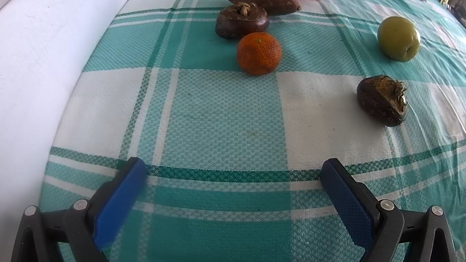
(1) If a vertical line swept across the image from left to right, which would it hit last: the yellow-green round fruit located at 398,38 or the small orange mandarin located at 259,53?
Options: the small orange mandarin | the yellow-green round fruit
Solution: the yellow-green round fruit
(2) If the yellow-green round fruit located at 398,38 and the small orange mandarin located at 259,53 were packed into a tray keeping their left-to-right order from the photo, which end would the yellow-green round fruit located at 398,38 go in, right or left?
Options: left | right
Solution: right
